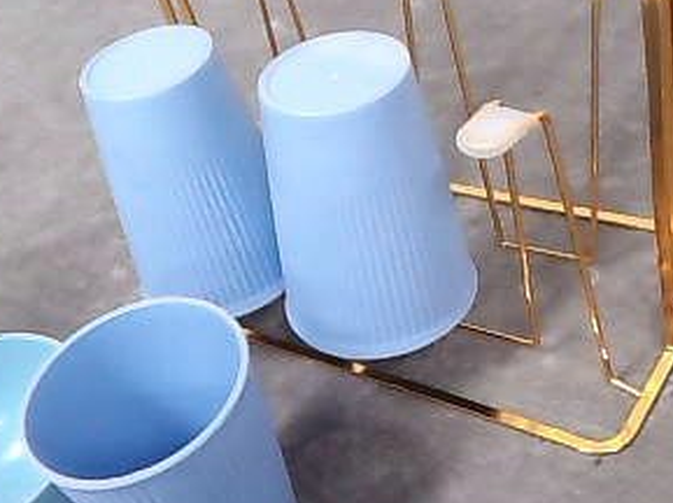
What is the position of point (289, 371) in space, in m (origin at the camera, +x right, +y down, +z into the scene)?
(-0.022, 0.056, 0.484)

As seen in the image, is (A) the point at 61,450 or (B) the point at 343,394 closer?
(A) the point at 61,450

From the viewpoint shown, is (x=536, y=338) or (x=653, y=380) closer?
(x=653, y=380)

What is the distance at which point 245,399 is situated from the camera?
33.9 cm

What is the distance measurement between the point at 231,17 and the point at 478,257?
335 mm

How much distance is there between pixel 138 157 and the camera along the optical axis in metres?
0.419

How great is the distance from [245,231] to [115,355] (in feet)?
0.284

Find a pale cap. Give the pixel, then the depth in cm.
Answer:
[492,133], 33.6 cm

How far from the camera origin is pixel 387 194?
1.253 ft

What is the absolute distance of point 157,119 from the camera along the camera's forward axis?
16.14 inches

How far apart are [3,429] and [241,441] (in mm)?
189

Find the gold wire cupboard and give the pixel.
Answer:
(650, 91)

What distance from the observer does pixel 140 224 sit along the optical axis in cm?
44.1

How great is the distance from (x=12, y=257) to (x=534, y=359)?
1.073ft

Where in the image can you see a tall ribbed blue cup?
(166, 450)

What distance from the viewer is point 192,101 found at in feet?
1.351

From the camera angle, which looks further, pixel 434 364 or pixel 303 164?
pixel 434 364

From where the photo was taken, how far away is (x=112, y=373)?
38.2 cm

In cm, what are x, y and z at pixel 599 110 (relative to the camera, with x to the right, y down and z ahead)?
(13.8, -7.3, 56.3)

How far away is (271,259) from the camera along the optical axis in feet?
1.483
